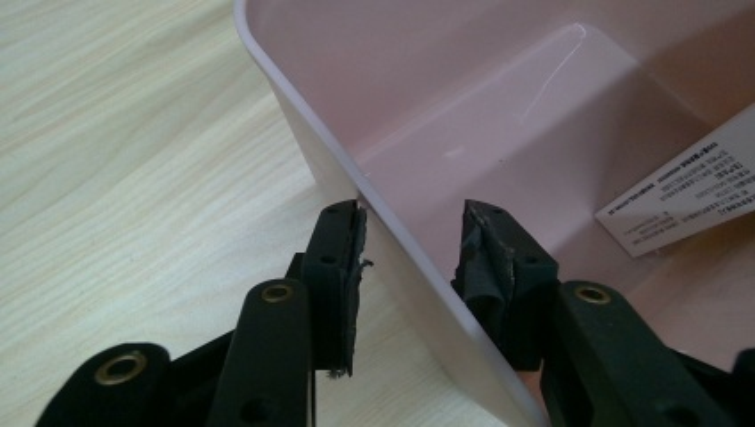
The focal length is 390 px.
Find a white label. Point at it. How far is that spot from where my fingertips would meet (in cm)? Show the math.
Where the fingertips would meet: at (410, 239), depth ~ 11.4 cm
White label: at (695, 194), depth ~ 15.1 cm
Forward = object depth - fingertip depth = 15.1 - 11.4 = 3.7 cm
Right of the fingertips ~ 11.6 cm
Down from the fingertips ~ -1.5 cm
Total distance = sqrt(forward**2 + right**2 + down**2) = sqrt(3.7**2 + 11.6**2 + (-1.5)**2) = 12.3 cm
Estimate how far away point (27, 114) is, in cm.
24.0
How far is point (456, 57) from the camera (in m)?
0.216
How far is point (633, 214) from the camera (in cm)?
18.3
